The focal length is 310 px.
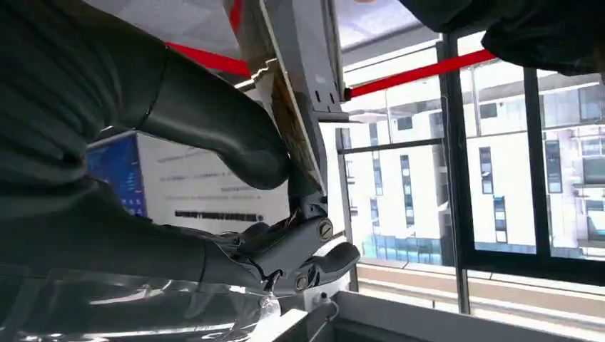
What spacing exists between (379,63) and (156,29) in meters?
2.369

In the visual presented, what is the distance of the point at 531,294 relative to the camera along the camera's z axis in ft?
10.038

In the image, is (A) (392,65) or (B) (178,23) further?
(A) (392,65)

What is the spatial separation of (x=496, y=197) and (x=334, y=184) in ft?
5.934

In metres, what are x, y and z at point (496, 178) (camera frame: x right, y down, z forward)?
(1.985, 0.052, 3.149)

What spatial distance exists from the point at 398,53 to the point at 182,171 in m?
3.340

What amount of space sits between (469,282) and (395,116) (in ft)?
6.870

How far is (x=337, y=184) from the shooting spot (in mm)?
4082

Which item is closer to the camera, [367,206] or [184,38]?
[184,38]

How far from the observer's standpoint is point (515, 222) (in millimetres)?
3055

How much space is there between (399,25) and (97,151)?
6.473 meters

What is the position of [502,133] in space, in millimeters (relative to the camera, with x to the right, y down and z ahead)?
(2026, -406, 3108)

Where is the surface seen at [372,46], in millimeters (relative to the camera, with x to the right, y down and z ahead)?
(770, -1405, 3398)

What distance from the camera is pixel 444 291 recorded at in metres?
3.594

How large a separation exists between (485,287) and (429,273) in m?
0.601

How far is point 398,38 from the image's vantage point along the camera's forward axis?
10.584ft

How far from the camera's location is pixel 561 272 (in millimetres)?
2793

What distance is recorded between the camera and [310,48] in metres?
1.258

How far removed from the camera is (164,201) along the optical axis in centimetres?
496.6

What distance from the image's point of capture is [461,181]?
124.88 inches
